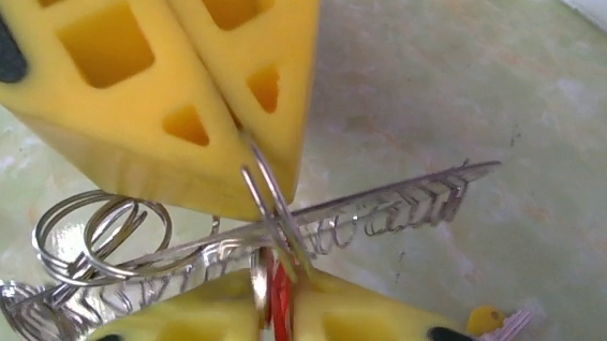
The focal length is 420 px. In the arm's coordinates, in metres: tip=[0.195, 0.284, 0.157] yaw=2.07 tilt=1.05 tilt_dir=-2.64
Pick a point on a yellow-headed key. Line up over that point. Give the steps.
Yellow-headed key: pixel (491, 325)
Going straight down, the gripper lands at: (274, 286)
Offset right in the image ≈ 0.109 m
Offset up in the image ≈ 0.012 m, after correcting for the viewing angle (in raw pixels, the point is below the landing spot)
Image right, in the arm's axes = (cos(yaw), sin(yaw)) = (cos(2.07), sin(2.07)) = (-0.479, 0.878)
Image up, in the arm's axes = (-sin(yaw), cos(yaw)) = (-0.878, -0.479)
Move = offset right × image right + offset up × image up = 0.109 × (-0.479, 0.878) + 0.012 × (-0.878, -0.479) = (-0.063, 0.090) m
Goal = tip + move = (0.195, 0.284) + (-0.063, 0.090) = (0.132, 0.374) m
Length of the move = √((-0.063)² + 0.090²) = 0.110 m
Lined up before moving (within 0.02 m)? 0.110 ≥ 0.02, so no
